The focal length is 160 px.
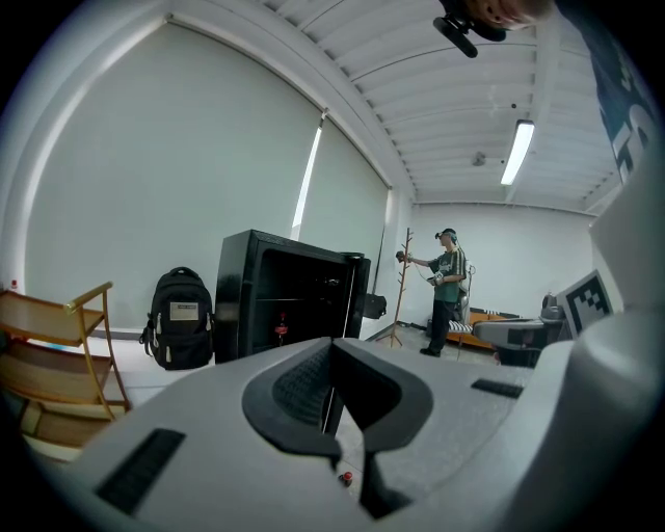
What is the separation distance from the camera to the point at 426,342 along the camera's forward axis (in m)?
2.256

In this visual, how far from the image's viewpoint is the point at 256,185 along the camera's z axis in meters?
0.942

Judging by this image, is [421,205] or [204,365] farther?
[421,205]

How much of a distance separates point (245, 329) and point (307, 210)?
117.7 centimetres

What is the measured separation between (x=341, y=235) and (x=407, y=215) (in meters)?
2.016

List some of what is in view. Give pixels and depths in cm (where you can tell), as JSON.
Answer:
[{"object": "fridge", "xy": [290, 302], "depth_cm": 74.0}, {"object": "red cap", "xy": [346, 477]}]

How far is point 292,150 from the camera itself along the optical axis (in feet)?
3.624

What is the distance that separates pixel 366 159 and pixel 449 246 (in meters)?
1.683

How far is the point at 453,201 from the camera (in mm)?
2673

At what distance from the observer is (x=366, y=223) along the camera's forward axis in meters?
2.138

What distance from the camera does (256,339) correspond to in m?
0.629

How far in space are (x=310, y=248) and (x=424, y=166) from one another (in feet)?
9.803

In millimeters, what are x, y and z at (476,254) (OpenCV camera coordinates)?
(2839, -171, 2415)

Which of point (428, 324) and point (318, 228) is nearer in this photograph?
point (318, 228)

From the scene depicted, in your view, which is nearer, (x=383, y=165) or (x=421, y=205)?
(x=383, y=165)

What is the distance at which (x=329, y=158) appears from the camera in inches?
56.46

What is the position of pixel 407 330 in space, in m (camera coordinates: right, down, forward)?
(1.507, 1.348, 2.764)

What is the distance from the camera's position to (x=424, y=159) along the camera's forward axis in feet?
6.813
